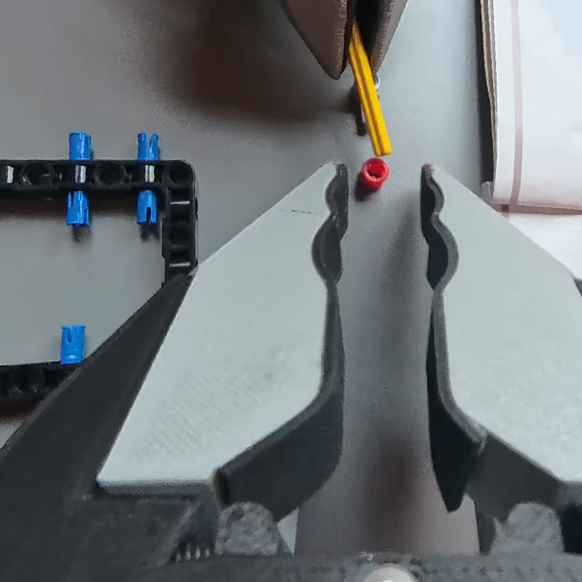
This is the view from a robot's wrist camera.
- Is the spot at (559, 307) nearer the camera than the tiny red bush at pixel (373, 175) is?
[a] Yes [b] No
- [a] Yes
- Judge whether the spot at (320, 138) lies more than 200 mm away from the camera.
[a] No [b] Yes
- [a] No
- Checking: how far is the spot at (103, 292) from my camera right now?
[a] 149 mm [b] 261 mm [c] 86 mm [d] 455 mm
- [a] 149 mm
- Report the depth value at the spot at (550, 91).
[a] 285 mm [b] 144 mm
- [b] 144 mm
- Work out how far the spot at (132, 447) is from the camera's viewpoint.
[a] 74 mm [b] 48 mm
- [a] 74 mm
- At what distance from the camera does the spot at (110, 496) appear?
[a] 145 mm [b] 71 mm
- [b] 71 mm
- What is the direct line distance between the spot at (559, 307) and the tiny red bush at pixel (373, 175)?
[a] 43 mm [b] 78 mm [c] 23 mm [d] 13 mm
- [b] 78 mm
